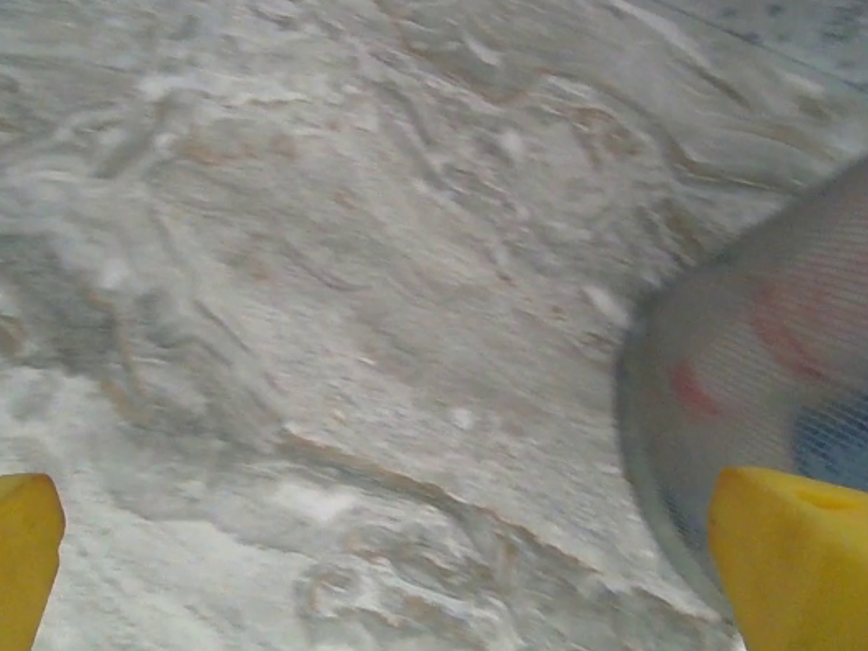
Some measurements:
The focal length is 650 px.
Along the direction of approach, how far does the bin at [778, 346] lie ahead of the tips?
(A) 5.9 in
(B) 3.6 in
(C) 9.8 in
A
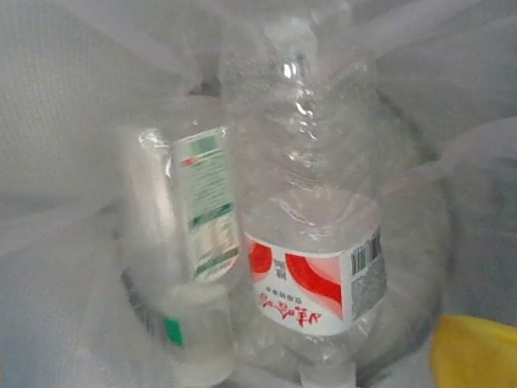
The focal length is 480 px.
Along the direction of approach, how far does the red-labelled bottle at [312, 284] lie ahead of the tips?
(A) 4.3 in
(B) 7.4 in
A
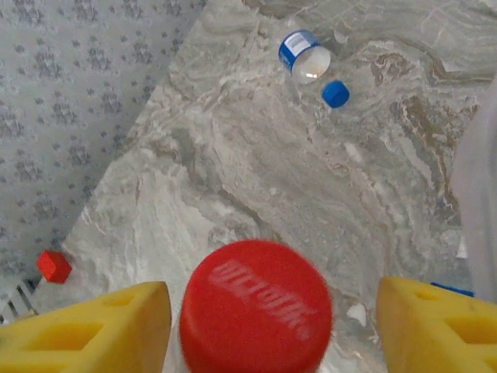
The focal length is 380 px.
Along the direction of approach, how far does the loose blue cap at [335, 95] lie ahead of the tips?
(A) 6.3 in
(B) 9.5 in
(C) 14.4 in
C
